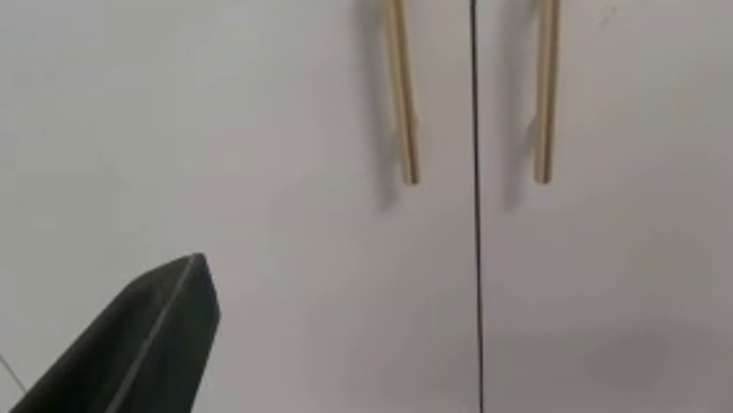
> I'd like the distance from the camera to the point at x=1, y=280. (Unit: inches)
Maybe 23.8 inches.
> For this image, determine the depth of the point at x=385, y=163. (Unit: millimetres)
The depth is 520 millimetres.
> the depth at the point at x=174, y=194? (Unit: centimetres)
Close to 54.5 centimetres.
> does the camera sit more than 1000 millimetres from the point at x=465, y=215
No.
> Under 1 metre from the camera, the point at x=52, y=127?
Yes.
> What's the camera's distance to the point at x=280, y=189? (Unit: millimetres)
Around 537 millimetres.
